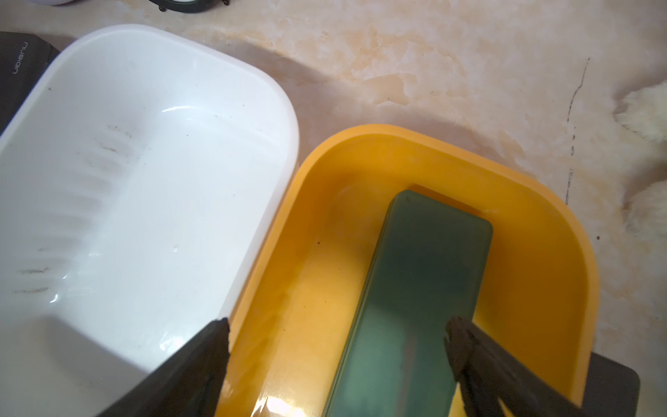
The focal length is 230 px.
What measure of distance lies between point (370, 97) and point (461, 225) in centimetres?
12.7

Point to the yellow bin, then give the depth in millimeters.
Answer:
(541, 202), 129 millimeters

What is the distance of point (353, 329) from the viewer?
153 mm

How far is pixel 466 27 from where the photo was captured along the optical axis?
0.730ft

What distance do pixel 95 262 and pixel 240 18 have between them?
0.235 metres

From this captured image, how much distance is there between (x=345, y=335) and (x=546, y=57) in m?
0.291

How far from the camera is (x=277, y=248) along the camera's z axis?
126 mm

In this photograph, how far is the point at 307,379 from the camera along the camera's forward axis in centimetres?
16.8

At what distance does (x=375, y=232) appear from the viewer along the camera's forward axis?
0.607ft

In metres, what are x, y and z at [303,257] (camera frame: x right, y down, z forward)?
(-0.025, 0.037, 0.179)

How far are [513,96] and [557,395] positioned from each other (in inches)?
8.90

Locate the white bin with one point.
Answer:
[253, 82]

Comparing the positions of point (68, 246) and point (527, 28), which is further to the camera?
point (527, 28)

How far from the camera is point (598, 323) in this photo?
0.584 ft

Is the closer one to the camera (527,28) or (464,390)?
(464,390)

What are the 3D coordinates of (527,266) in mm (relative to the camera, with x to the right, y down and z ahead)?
(123, 37, 150)

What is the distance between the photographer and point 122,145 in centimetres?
18.7

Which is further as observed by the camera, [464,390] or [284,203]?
[284,203]

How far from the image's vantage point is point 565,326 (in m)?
0.121

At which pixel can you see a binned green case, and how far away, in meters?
[414,307], 0.152 meters
